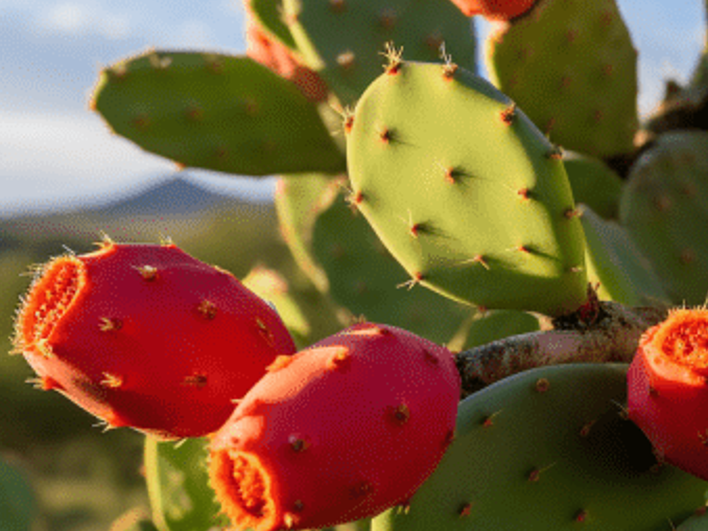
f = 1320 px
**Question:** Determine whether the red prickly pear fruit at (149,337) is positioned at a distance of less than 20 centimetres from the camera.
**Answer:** no

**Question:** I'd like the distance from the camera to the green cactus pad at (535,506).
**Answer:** approximately 39.1 centimetres

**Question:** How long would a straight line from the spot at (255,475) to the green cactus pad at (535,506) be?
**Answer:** approximately 13.0 centimetres

